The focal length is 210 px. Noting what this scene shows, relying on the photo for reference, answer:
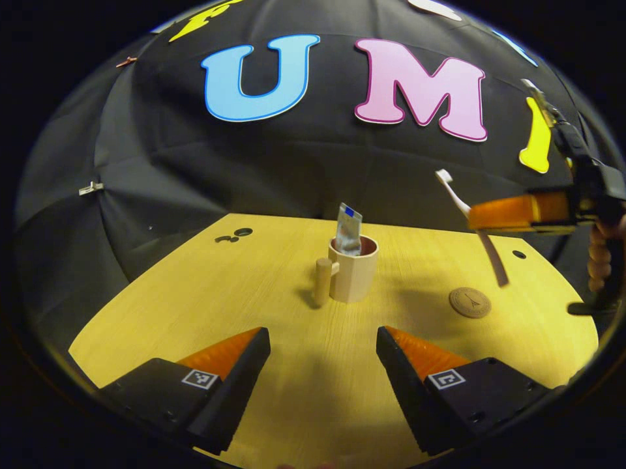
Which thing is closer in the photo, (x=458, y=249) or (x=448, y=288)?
(x=448, y=288)

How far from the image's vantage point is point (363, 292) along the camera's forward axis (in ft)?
0.982

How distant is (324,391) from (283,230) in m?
0.435

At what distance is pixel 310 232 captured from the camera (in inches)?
20.74

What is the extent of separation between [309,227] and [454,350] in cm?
46.1

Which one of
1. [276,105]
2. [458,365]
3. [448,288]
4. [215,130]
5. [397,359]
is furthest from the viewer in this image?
[215,130]

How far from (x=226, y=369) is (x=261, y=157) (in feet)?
1.723

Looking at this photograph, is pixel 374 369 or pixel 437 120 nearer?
pixel 374 369

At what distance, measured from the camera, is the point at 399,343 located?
107mm

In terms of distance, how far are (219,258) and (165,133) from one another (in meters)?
0.494

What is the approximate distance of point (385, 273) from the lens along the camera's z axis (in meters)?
0.366

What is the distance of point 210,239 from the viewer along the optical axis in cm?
49.1

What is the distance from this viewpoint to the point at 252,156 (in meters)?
0.497

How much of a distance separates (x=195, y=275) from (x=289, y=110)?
44.9cm

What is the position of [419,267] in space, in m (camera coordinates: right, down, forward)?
(0.215, 0.075, 0.379)

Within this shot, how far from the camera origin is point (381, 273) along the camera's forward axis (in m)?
0.366

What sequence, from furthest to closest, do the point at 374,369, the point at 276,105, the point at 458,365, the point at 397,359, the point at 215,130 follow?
the point at 215,130 → the point at 276,105 → the point at 374,369 → the point at 397,359 → the point at 458,365

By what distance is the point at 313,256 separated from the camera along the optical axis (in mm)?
424

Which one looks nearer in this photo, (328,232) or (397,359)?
(397,359)

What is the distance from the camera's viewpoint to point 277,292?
1.063ft

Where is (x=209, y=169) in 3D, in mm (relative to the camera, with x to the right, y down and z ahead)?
(-305, -219, 534)

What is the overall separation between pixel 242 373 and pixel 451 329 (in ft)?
0.959

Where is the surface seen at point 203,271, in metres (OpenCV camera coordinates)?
(-0.218, 0.082, 0.366)
